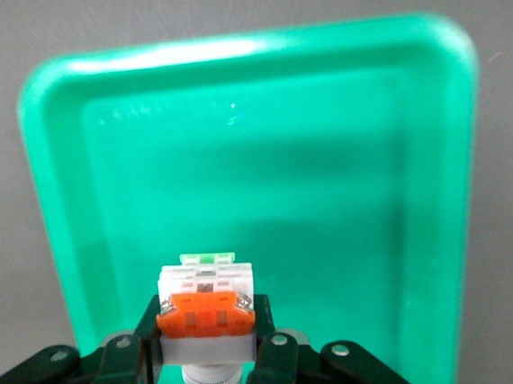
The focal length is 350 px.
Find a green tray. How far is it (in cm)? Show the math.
Location: (305, 151)
Edge pixels: (36, 183), (466, 212)
Size in pixels = √((466 - 36)² + (212 - 183)²) = 431 px
Actual size ≈ 27.7 cm
Depth = focal length · actual size / size in pixels = 350 · 27.7 / 431 = 22.5 cm
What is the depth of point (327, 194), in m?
0.247
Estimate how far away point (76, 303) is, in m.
0.252
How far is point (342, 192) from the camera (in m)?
0.246
